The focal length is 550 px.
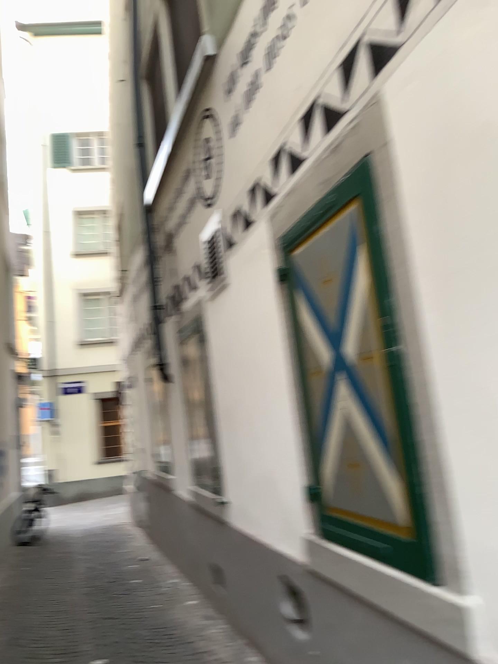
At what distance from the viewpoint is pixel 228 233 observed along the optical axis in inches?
151

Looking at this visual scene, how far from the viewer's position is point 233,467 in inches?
163

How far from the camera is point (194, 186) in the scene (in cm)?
463

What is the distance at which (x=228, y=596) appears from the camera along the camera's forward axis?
4426mm

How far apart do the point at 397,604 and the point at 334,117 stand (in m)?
1.92

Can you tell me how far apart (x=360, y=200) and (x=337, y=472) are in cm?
119

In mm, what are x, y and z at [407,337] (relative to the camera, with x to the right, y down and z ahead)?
(540, 24, 1903)

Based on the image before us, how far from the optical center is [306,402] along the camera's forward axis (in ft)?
9.31

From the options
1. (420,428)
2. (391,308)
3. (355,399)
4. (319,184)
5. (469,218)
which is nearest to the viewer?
(469,218)

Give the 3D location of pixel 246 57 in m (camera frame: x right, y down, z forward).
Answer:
(-0.02, -1.60, 3.24)

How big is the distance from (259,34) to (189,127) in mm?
1676

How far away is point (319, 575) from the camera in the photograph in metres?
2.71

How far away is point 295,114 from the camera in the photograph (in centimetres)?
263

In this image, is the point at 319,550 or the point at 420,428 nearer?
the point at 420,428

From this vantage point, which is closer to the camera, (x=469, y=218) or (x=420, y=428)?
(x=469, y=218)

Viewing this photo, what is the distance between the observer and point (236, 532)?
4164 mm

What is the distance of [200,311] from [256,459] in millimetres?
1640

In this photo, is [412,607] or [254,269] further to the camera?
[254,269]

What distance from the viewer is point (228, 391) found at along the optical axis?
4152 millimetres

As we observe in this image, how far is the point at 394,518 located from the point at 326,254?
1.12 meters

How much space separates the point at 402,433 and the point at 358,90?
1.27 metres

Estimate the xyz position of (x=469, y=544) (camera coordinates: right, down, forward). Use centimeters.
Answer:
(66, 64, 165)

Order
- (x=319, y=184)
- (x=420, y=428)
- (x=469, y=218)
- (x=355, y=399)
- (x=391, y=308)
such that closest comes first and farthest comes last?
1. (x=469, y=218)
2. (x=420, y=428)
3. (x=391, y=308)
4. (x=355, y=399)
5. (x=319, y=184)
